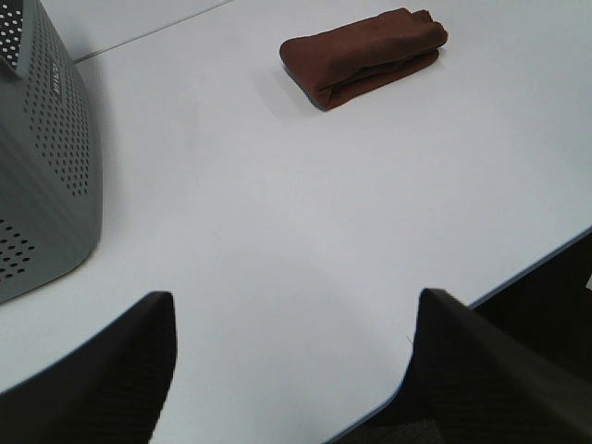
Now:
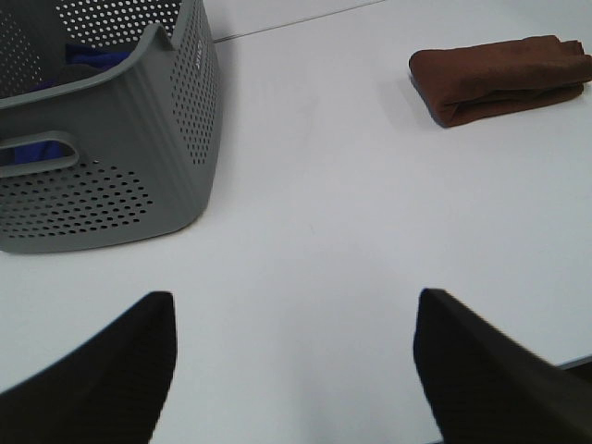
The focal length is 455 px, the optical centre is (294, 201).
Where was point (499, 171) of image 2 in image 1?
[381, 143]
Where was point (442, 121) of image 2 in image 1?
[321, 105]
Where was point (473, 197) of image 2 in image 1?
[362, 172]
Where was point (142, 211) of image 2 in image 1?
[25, 259]
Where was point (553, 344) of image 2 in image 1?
[455, 291]
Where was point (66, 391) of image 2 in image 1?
on the gripper
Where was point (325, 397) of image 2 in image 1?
[260, 400]
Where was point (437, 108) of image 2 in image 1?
[314, 93]
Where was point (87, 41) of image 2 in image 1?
out of view
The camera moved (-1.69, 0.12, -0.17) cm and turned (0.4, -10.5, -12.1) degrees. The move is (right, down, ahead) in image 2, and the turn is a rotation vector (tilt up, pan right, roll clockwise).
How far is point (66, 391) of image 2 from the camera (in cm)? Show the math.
Match in image 1: it moves with the camera, so can't triangulate
Depth by eye ≈ 7.3 cm
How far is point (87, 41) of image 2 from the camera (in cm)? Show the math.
Match in image 1: out of view, so can't triangulate
Depth by eye ≈ 65.8 cm
